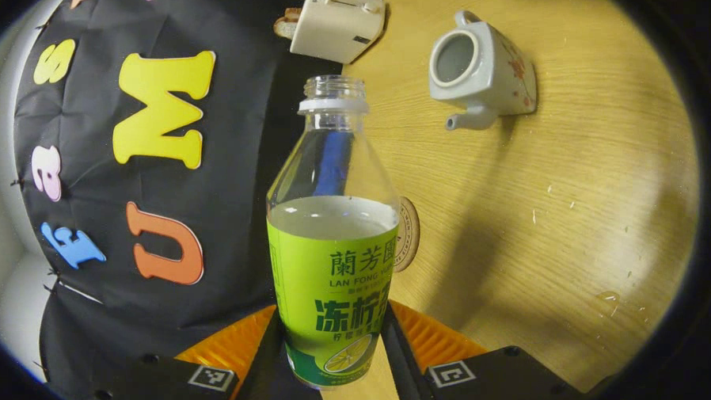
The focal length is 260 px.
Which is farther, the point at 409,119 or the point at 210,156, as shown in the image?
the point at 210,156

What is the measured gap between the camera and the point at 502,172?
6.88 inches

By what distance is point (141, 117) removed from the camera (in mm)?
438

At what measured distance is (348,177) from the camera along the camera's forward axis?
0.100 metres

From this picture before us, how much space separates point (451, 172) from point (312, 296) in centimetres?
19.2

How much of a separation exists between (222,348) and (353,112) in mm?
134

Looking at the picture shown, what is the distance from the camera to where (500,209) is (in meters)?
0.173

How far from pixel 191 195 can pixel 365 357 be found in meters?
0.631

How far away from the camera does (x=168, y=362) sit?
0.185 ft

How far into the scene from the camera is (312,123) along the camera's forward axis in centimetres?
10.5

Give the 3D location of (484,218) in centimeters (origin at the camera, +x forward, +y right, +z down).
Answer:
(18.8, 10.6, 1.6)

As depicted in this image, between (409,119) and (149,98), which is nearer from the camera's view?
(409,119)

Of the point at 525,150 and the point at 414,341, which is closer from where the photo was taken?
the point at 414,341

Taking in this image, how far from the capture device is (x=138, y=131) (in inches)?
17.70

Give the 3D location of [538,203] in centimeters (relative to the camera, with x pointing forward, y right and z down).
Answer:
(14.3, 12.8, 0.2)

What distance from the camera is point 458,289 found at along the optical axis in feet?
0.656

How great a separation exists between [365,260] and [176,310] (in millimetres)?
933

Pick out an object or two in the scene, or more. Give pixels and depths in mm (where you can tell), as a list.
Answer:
- open teapot (479, 71)
- tabletop (574, 215)
- bottle (333, 245): 91 mm
